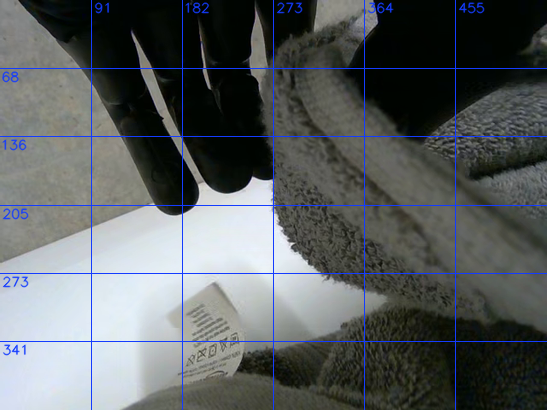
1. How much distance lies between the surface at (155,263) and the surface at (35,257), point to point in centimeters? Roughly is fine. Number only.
26
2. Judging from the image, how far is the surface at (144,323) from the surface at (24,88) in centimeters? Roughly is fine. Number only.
42
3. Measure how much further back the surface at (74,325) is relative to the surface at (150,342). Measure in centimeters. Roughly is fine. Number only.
5
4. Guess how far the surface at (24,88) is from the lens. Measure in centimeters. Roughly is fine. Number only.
49
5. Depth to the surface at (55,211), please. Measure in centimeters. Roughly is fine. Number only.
55
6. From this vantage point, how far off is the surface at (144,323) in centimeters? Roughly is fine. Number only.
31
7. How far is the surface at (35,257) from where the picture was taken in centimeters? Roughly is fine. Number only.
52
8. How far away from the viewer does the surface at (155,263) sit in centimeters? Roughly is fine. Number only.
40
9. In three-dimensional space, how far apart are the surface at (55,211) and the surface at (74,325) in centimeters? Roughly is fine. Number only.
29
